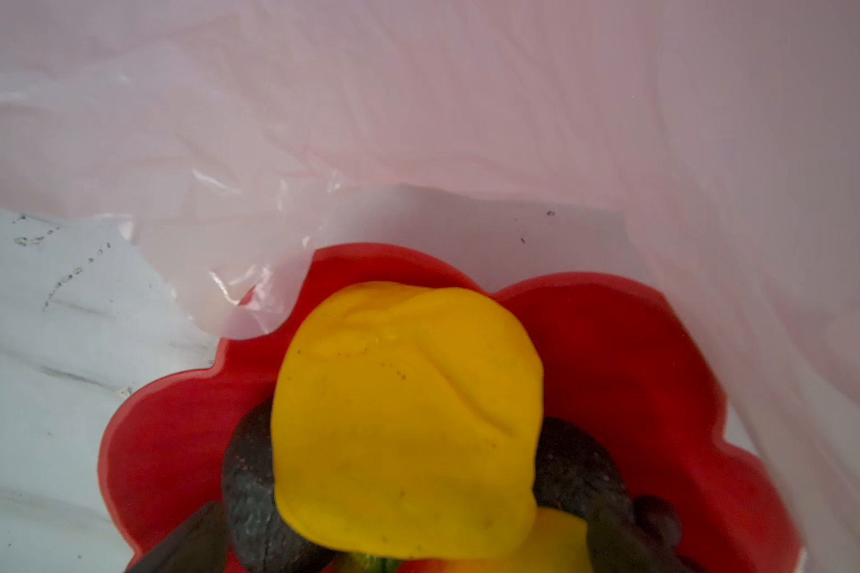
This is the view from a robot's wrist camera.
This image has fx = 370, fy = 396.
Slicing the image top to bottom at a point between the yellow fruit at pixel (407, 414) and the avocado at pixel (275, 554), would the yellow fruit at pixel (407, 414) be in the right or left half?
right
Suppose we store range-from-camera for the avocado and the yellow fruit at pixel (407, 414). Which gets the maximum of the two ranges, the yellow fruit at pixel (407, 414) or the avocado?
the avocado
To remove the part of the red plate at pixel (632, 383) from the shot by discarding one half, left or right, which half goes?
right
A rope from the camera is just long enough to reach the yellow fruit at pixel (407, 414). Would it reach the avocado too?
no
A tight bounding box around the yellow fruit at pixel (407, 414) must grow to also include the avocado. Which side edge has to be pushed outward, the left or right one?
left
